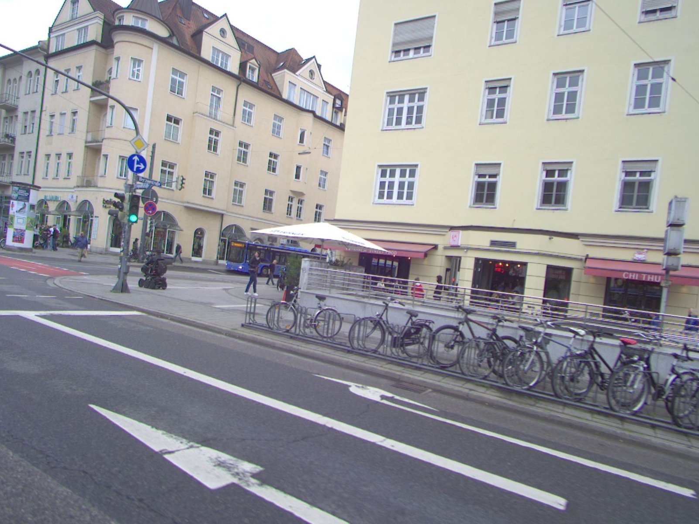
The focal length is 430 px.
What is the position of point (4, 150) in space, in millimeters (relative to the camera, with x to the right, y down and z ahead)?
(-37112, -11492, 45551)

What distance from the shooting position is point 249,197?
42.9m

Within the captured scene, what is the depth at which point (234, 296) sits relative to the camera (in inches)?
616

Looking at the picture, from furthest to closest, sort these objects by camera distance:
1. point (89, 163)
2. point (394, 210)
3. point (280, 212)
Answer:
point (280, 212), point (89, 163), point (394, 210)

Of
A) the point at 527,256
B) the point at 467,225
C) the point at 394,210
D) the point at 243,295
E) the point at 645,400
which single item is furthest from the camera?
the point at 394,210

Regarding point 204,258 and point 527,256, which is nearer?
point 527,256

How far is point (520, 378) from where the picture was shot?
267 inches

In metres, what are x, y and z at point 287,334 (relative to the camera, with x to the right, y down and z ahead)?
(-1.31, 1.46, 9.00)

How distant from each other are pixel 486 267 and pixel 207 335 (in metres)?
16.5

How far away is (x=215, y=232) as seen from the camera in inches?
1587

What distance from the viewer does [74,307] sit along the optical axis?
9573 mm

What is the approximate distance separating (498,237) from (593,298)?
168 inches

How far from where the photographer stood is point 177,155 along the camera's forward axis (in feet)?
121

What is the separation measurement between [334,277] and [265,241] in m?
31.2

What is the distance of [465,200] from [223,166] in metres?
26.6

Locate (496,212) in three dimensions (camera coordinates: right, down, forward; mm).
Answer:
(6517, -2095, 19454)

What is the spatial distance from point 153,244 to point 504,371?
1383 inches

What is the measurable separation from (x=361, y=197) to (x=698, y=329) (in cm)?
1475

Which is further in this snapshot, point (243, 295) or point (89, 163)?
point (89, 163)

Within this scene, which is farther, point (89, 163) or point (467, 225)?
point (89, 163)

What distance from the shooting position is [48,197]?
129 feet

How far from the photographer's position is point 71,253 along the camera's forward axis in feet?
101

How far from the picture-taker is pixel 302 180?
47.3 m
